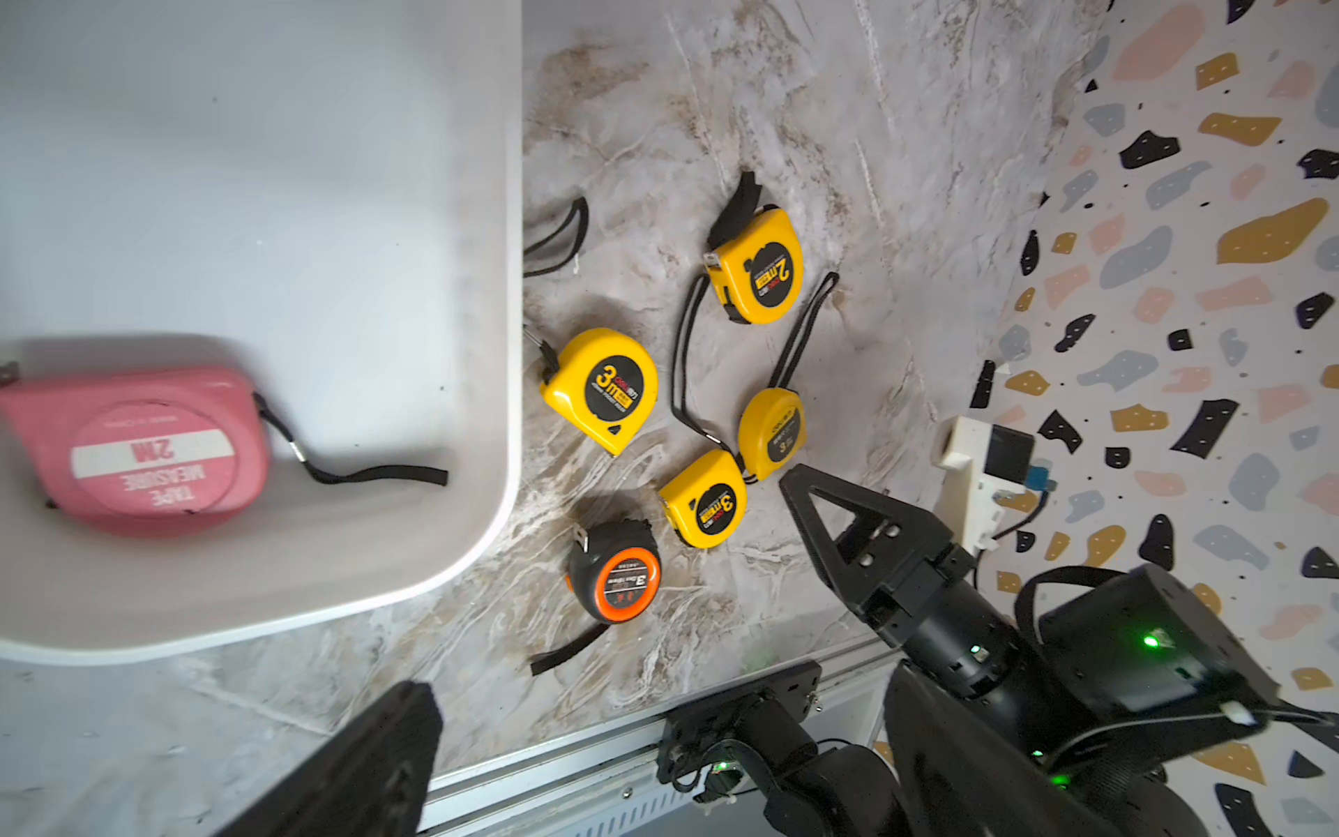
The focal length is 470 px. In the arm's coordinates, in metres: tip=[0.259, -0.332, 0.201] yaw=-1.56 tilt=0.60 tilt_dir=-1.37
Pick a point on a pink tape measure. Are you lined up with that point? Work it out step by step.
Pink tape measure: at (150, 446)
Going straight down, the gripper lands at: (490, 470)
Offset right in the picture ≈ -0.104 m
Offset up in the picture ≈ 0.021 m
Picture right, in the arm's axes = (cos(yaw), sin(yaw)) = (cos(-1.56), sin(-1.56)) = (0.011, -1.000)
Picture up, in the arm's axes = (-sin(yaw), cos(yaw)) = (1.000, 0.011)
Move = offset right × picture right + offset up × picture up = -0.104 × (0.011, -1.000) + 0.021 × (1.000, 0.011) = (0.020, 0.104) m
Goal = tip + move = (0.259, -0.332) + (0.020, 0.104) = (0.279, -0.228) m
Length of the move = √(0.020² + 0.104²) = 0.106 m
Lined up (within 0.02 m)? 0.106 ≥ 0.02, so no
